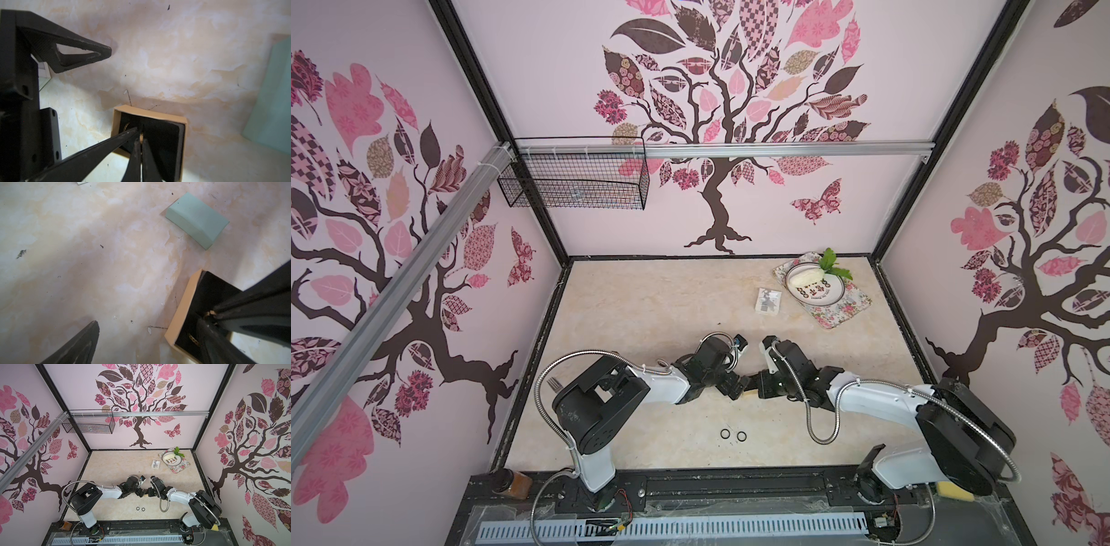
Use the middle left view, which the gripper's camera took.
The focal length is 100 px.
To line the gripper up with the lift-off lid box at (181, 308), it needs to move 38 mm right.
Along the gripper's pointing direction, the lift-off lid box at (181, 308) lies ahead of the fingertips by 20 mm.
